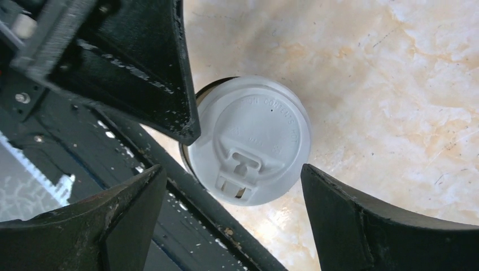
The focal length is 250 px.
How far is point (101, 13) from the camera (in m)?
0.10
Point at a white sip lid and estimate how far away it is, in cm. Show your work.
Location: (248, 153)
Endpoints: (234, 203), (266, 79)
Size in the image = sqrt((266 - 234)^2 + (203 - 79)^2) = 128 px
Actual size: about 8.6 cm
Depth = focal length * actual size / size in the image = 250 * 8.6 / 128 = 16.8 cm
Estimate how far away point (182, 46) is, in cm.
11.2
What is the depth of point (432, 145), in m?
0.23
